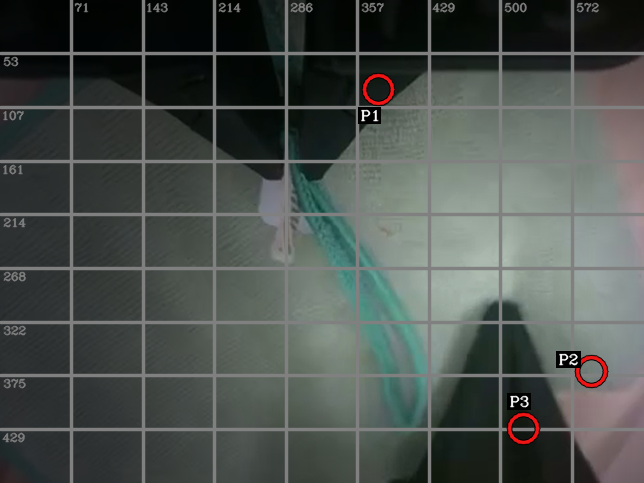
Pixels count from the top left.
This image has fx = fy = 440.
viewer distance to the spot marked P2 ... 7 in
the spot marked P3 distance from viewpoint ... 6 in
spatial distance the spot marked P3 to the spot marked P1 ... 5 in
